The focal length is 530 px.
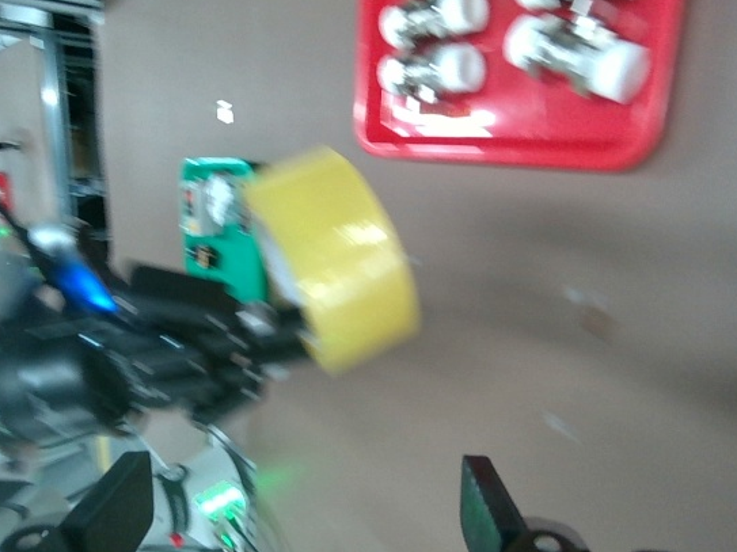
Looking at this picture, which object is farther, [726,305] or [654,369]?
[654,369]

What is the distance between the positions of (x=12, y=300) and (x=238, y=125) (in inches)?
23.34

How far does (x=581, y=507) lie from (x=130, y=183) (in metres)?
1.215

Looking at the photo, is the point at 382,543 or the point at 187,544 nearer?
the point at 382,543

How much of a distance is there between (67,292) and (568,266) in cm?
41.5

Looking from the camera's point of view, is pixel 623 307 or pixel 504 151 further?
pixel 504 151

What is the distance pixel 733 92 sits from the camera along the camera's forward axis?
37.9 cm

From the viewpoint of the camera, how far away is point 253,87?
826mm

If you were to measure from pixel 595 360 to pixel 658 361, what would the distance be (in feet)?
0.175

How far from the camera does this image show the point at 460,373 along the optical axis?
0.598 m

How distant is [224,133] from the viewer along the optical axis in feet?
2.996

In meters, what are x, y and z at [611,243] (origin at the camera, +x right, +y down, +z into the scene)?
(0.207, -0.028, 0.456)

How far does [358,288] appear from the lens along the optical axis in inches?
12.46

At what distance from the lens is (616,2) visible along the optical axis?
413 millimetres

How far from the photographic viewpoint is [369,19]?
58.5 cm

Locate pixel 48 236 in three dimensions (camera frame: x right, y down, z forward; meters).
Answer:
(-0.228, -0.028, 0.362)

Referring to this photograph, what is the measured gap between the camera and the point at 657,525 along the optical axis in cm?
46.0
